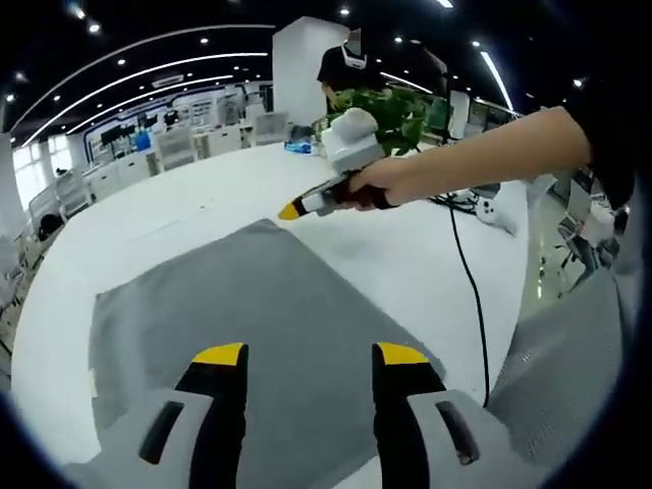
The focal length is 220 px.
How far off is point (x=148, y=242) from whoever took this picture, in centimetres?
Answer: 34.2
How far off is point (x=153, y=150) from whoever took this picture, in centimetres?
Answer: 183.1
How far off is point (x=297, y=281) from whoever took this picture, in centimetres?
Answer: 28.0
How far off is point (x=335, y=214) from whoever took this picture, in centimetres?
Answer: 42.9
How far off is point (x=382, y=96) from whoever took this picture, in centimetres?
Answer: 50.8
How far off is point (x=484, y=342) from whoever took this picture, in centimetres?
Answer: 19.2
